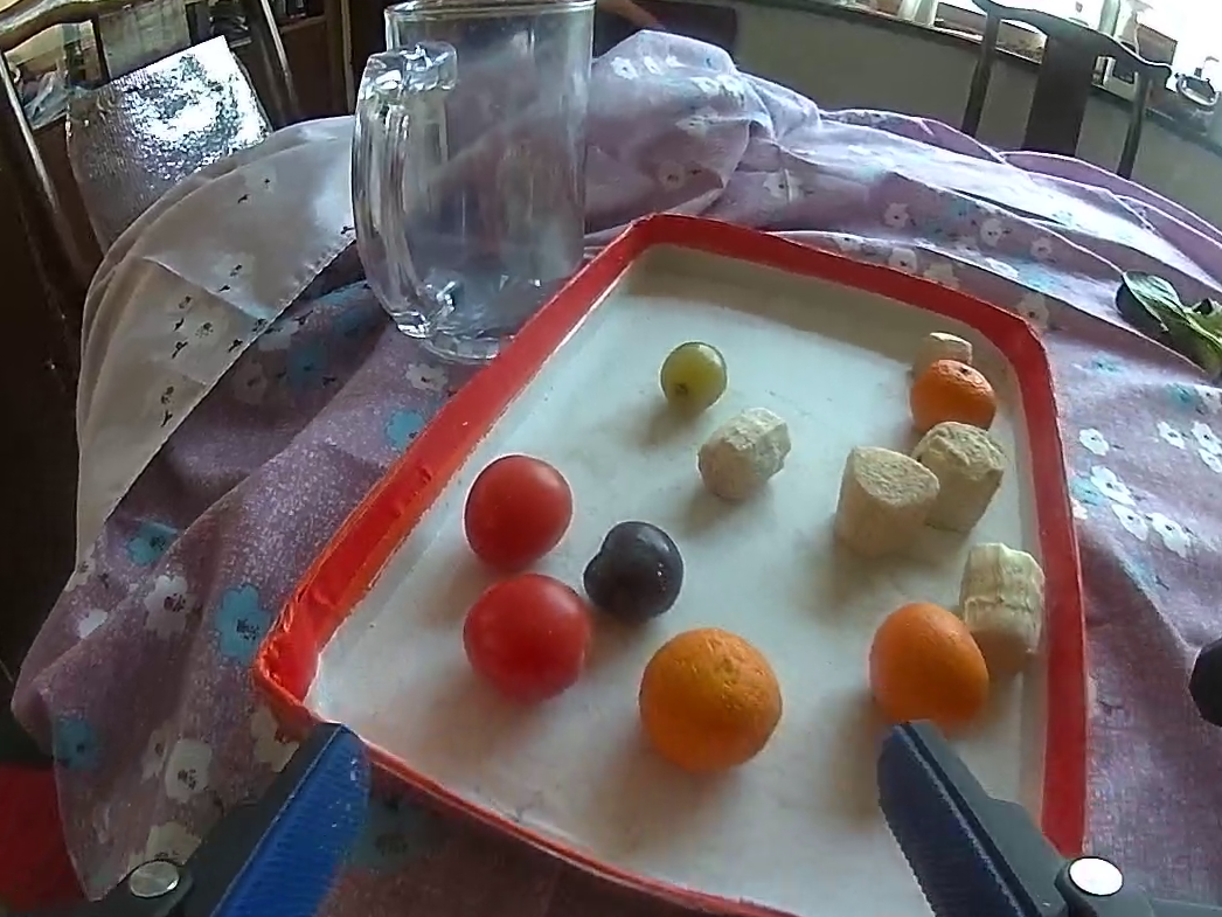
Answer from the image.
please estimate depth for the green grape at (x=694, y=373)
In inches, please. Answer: Close to 10.5 in.
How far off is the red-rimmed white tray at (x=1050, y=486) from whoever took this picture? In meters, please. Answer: Roughly 0.238 m.
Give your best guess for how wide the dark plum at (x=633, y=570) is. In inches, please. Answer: I'd put it at 1.0 in.
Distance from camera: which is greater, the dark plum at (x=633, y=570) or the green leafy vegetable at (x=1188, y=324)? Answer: The green leafy vegetable is further away.
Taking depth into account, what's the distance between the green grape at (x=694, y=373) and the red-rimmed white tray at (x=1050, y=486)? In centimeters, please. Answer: ~14.3 cm
